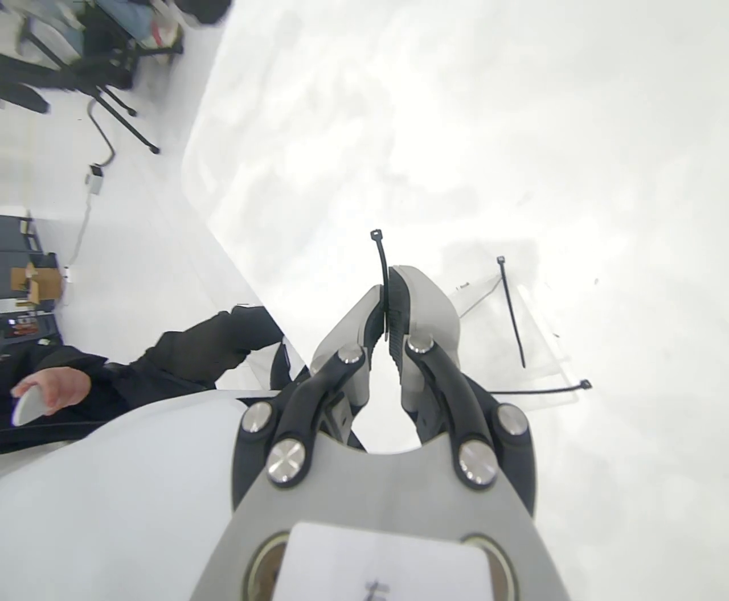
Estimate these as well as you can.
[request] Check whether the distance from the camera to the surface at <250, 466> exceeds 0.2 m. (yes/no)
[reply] No.
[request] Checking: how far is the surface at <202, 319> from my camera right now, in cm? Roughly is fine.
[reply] 172
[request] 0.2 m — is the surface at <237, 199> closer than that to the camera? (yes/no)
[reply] No.
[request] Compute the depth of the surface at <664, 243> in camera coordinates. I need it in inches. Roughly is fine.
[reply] 6
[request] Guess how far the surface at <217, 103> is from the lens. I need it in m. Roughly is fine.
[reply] 0.37
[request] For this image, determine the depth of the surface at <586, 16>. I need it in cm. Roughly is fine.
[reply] 17
